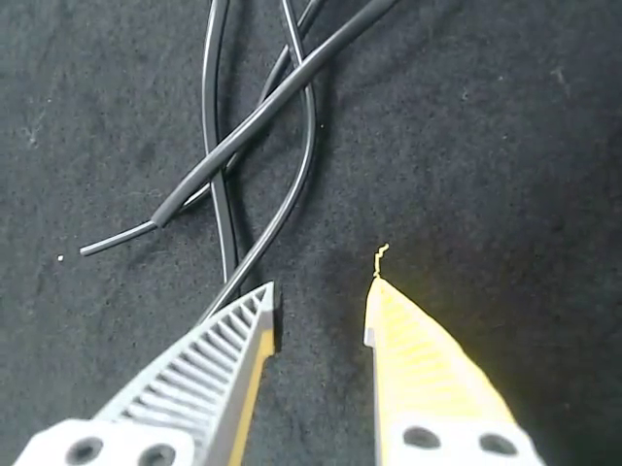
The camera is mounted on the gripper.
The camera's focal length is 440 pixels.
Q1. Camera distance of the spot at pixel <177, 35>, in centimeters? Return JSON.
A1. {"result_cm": 15.8}

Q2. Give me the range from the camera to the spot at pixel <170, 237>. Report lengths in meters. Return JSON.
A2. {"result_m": 0.156}

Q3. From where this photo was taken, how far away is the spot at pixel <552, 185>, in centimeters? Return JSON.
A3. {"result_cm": 11.8}

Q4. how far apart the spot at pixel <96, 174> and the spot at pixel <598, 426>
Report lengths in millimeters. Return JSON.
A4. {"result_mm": 177}

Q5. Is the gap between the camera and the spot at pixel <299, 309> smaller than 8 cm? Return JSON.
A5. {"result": false}

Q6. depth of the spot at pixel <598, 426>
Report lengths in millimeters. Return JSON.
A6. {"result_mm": 112}

